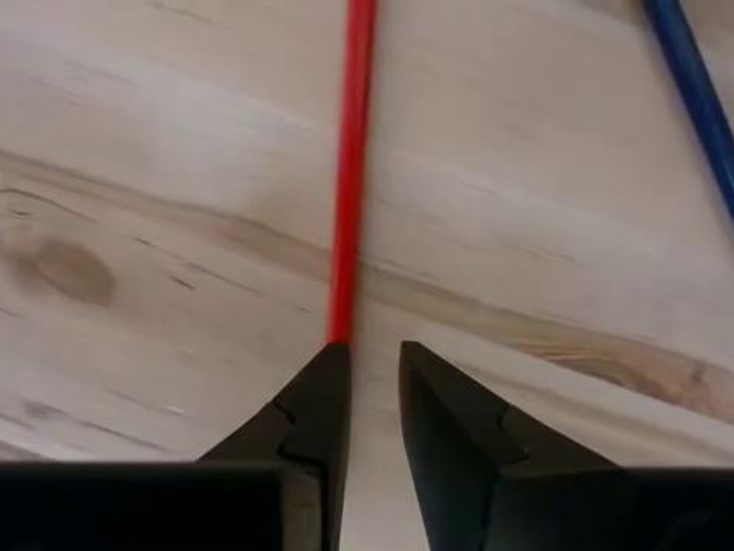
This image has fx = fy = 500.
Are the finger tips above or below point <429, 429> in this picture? above
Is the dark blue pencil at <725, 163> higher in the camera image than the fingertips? yes
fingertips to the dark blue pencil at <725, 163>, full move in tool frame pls right by 9.3 cm, up by 4.0 cm, forward by 3.7 cm
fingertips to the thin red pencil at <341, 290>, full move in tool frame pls left by 0.9 cm, up by 0.3 cm, forward by 3.9 cm
